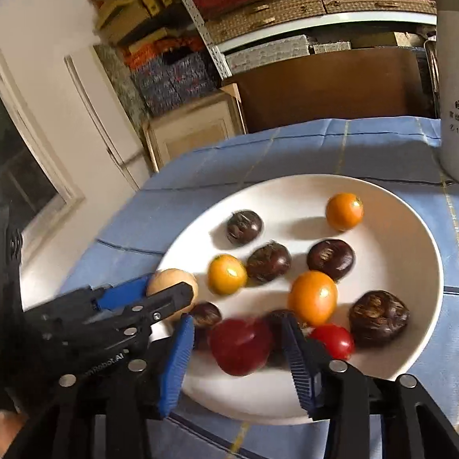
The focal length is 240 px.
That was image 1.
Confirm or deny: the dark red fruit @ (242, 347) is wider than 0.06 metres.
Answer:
Nope
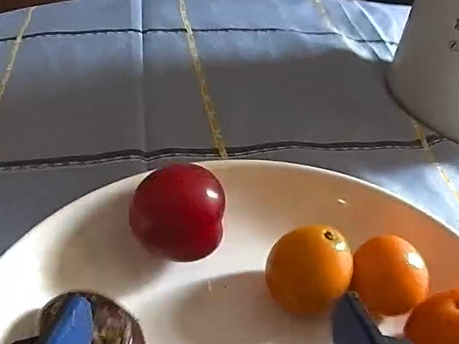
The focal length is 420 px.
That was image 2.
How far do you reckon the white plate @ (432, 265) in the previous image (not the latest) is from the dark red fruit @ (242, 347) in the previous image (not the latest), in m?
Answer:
approx 0.148 metres
